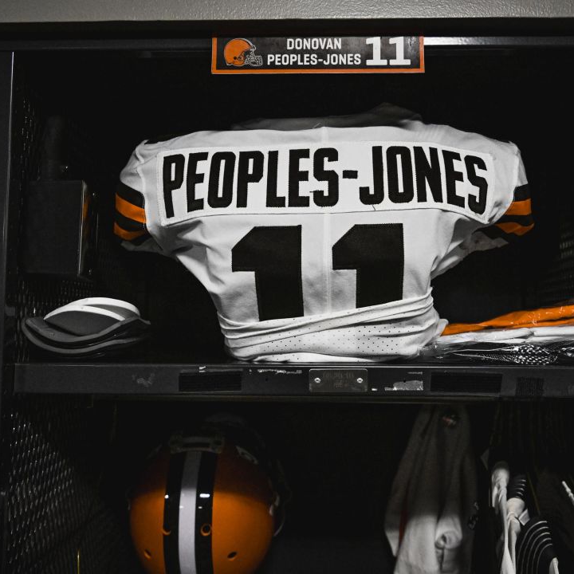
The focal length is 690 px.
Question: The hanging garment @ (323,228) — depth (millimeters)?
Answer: 885 mm.

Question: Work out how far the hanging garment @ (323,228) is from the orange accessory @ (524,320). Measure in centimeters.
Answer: 30.8 cm.

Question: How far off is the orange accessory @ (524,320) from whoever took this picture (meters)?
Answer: 0.945 m.

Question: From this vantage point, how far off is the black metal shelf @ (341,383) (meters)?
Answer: 0.856 m.

